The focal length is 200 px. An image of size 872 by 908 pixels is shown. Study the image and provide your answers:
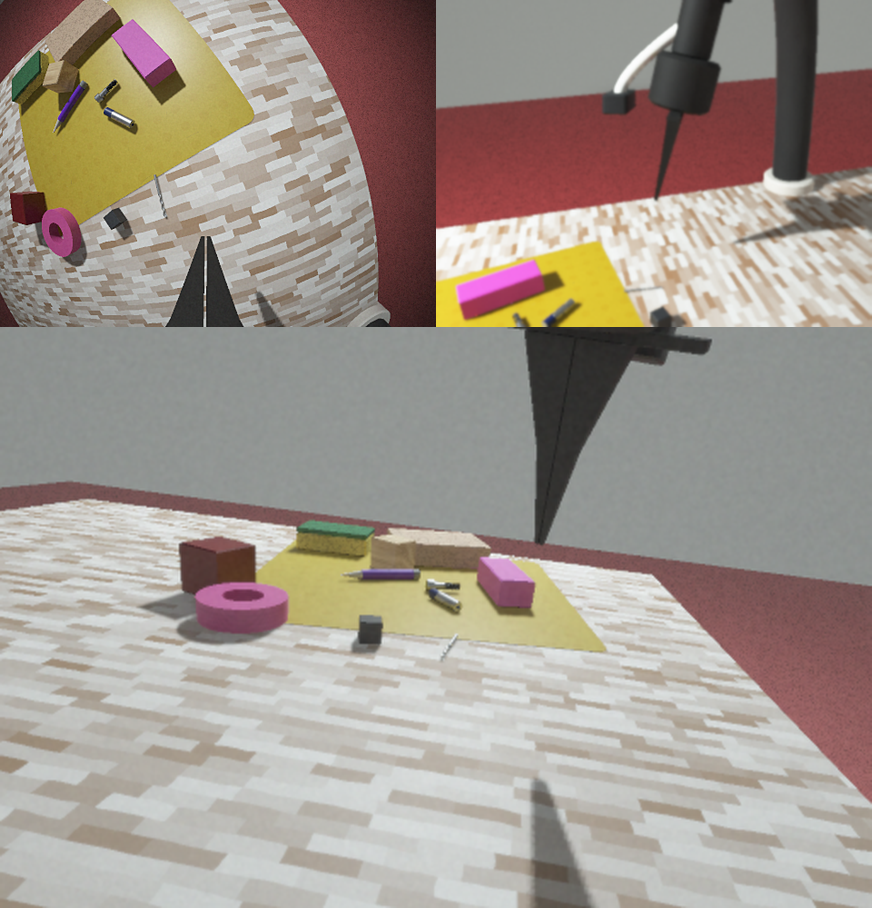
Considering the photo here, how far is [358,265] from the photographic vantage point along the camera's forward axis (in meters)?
0.198

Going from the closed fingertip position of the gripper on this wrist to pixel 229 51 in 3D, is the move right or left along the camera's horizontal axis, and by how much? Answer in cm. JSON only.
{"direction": "right", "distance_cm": 2.2}

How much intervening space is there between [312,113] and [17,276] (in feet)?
2.024

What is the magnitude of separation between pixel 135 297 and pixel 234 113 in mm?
265

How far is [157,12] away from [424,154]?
1.691 metres

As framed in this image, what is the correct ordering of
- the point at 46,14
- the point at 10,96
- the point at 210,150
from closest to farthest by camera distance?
the point at 210,150 → the point at 10,96 → the point at 46,14

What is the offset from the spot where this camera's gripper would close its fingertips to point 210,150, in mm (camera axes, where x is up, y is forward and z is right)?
(59, 98, -1)

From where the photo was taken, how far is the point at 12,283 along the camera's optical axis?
22.5 centimetres

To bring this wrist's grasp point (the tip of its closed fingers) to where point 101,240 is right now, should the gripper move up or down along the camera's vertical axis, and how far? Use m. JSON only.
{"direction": "down", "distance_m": 0.056}

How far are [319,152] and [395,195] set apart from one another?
1.219 metres

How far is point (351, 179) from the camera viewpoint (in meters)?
0.203

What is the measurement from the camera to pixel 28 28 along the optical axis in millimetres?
1094

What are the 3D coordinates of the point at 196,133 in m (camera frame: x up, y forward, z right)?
(0.032, 0.213, -0.023)

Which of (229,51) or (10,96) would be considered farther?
(10,96)

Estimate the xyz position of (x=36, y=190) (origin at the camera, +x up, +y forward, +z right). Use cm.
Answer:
(-4.3, 22.3, -28.5)

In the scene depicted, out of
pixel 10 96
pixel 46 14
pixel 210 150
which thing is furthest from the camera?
pixel 46 14

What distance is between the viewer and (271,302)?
7.97 inches

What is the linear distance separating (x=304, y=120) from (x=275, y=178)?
0.243 feet

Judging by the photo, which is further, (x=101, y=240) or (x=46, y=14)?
(x=46, y=14)

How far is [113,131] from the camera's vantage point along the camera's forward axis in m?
0.218

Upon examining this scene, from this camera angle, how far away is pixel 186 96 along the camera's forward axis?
21.5 cm

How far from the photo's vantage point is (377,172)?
0.904 m

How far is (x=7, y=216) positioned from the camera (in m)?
0.228

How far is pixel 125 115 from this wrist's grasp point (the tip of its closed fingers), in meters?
0.179

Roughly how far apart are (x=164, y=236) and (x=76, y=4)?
2.089 metres

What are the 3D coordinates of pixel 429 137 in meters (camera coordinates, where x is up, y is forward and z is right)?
(0.186, 0.881, 1.560)
